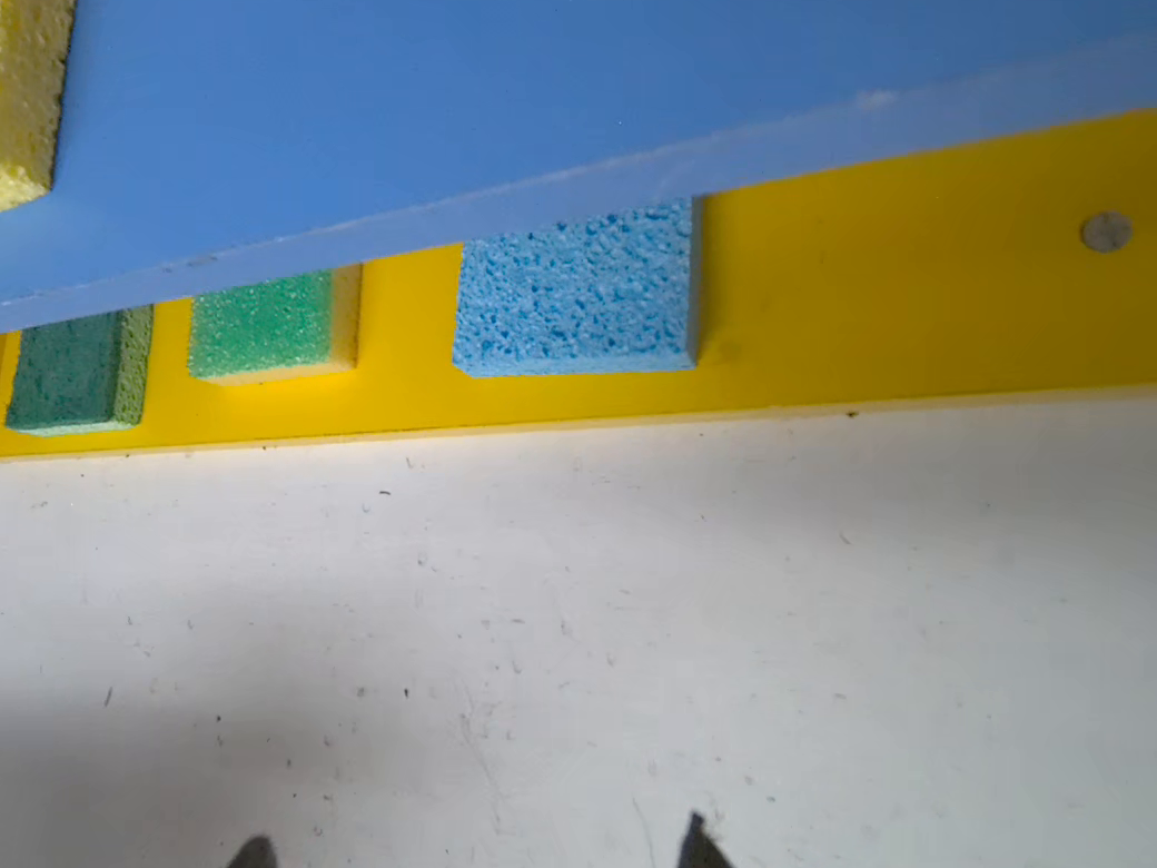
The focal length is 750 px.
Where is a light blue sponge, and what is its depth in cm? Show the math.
Location: (581, 295)
Edge pixels: (459, 293), (698, 284)
Apparent size = √((698 - 459)² + (293 - 284)²) = 239 px
Real size ≈ 7.6 cm
Distance from the camera = focal length × real size / apparent size = 750 × 7.6 / 239 = 23.8 cm
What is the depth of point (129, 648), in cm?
33.2
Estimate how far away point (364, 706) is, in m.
0.27
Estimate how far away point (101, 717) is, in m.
0.33
